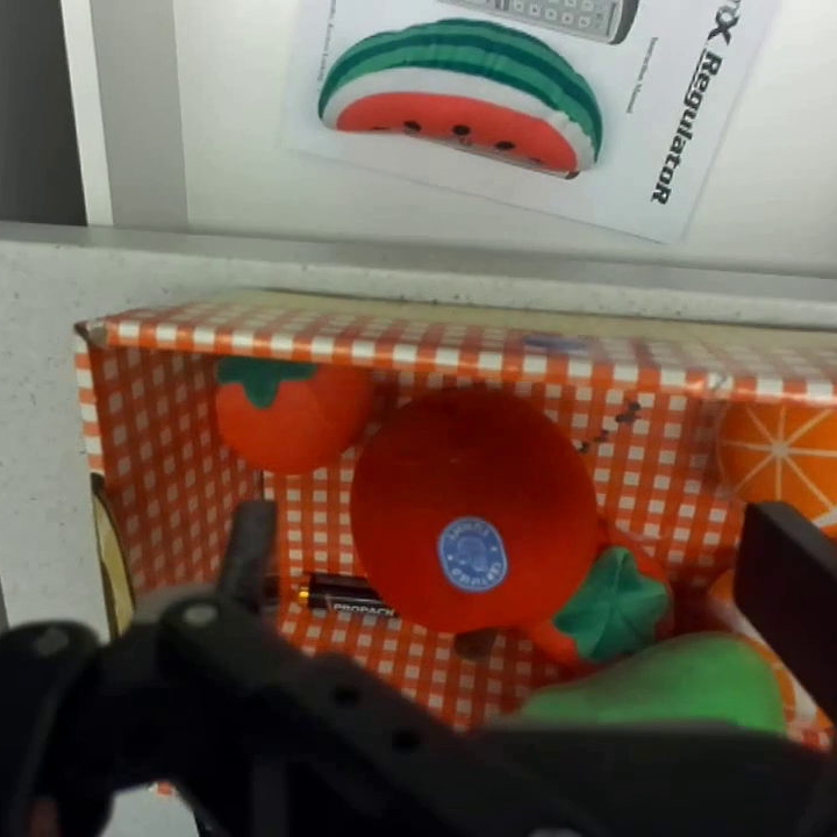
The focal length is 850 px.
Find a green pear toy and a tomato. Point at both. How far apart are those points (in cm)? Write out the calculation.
Green pear toy: at (674, 687), depth ≈ 25.2 cm
Tomato: at (291, 419), depth ≈ 27.8 cm
Gap across the image ≈ 13.9 cm
Depth gap = 27.8 − 25.2 = 2.6 cm
Total distance = √(gap across the image² + depth gap²) = √(13.9² + 2.6²) = 14.1 cm
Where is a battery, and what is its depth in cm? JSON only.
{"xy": [348, 596], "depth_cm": 35.6}
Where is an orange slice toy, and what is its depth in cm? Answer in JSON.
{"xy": [817, 465], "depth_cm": 25.4}
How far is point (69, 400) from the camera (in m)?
0.362
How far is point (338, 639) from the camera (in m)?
0.356
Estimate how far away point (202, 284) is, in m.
0.324
